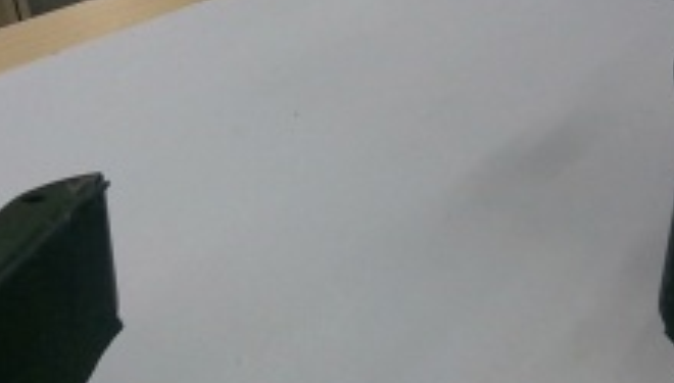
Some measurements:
the point at <65, 102> camera range (centimeters):
37.6
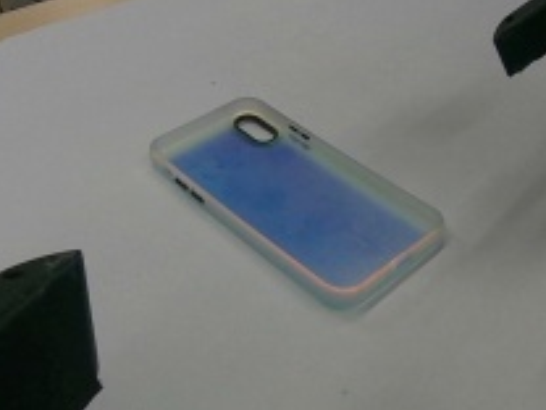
the point at <129, 182> camera range (centimeters):
29.6
